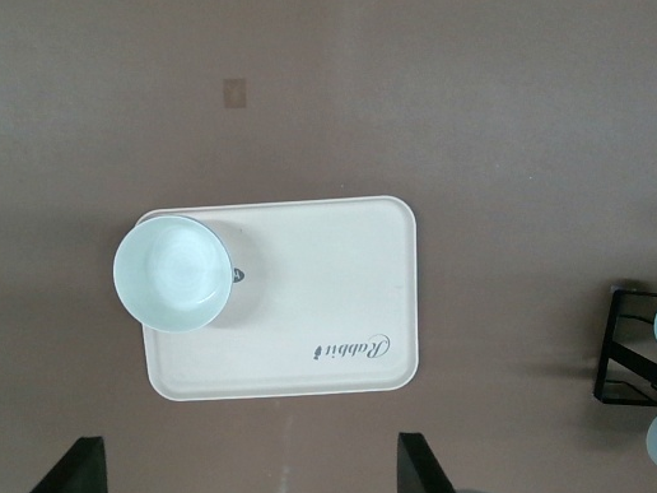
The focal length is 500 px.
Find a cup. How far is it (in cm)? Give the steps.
Position in the image: (175, 271)
Opposite edges: (130, 231), (215, 317)
Apparent span = √((215 - 130)² + (317 - 231)²) = 121 px
Real span ≈ 12.2 cm
Distance from the camera = focal length × real span / apparent span = 500 × 12.2 / 121 = 50.4 cm
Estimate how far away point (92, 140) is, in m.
0.530
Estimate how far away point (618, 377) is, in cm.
55.6
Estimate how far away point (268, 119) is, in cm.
52.2
